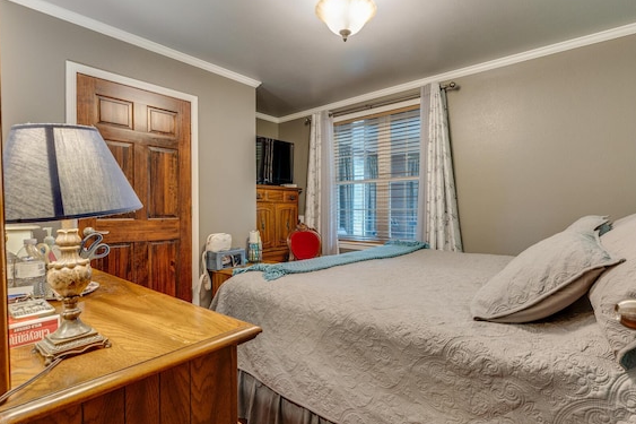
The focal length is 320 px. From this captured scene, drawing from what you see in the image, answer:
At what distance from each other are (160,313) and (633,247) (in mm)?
1469

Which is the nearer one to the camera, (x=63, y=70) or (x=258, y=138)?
(x=63, y=70)

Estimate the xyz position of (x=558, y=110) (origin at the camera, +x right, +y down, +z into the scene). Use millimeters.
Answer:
(2051, -866, 2653)

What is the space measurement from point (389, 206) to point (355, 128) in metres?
1.09

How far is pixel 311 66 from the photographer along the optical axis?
3088 millimetres

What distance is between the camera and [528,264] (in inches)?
44.3

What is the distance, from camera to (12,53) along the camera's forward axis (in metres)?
2.09

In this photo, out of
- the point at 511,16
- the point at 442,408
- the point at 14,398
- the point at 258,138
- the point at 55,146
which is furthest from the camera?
the point at 258,138

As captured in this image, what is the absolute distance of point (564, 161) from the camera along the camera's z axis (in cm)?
265

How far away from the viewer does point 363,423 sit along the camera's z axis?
1.17 meters

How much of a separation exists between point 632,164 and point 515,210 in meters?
0.86

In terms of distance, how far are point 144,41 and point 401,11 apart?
205 centimetres

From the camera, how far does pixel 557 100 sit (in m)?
2.65

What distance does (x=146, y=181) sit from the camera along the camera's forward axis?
2.64 meters

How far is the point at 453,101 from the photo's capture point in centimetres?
322

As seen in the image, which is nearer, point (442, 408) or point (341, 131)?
point (442, 408)

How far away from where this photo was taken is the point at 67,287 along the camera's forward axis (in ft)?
2.34

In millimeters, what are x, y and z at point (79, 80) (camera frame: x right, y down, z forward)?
(-1709, -942, 2346)

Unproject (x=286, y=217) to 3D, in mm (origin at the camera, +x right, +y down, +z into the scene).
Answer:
(-414, 75, 4250)

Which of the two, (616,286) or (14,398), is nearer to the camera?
(14,398)

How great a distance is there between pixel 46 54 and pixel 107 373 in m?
2.55

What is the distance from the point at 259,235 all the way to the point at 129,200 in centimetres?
265

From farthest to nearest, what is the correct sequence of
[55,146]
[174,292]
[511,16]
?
[174,292] → [511,16] → [55,146]
